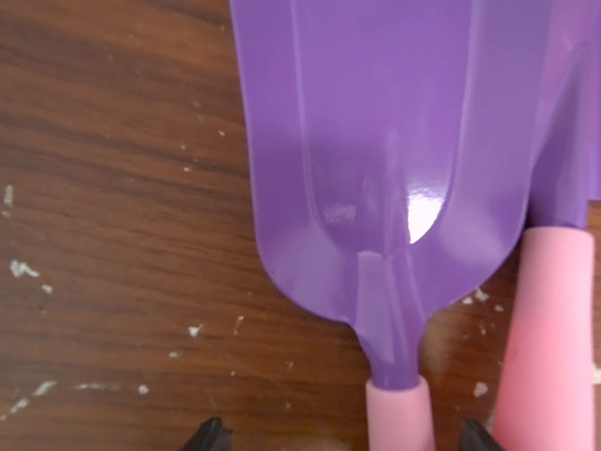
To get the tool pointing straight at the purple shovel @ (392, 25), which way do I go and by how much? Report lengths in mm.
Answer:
Right 12 millimetres / up 89 millimetres.
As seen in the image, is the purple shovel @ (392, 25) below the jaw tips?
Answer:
No.
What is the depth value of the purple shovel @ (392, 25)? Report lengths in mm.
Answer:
83 millimetres.
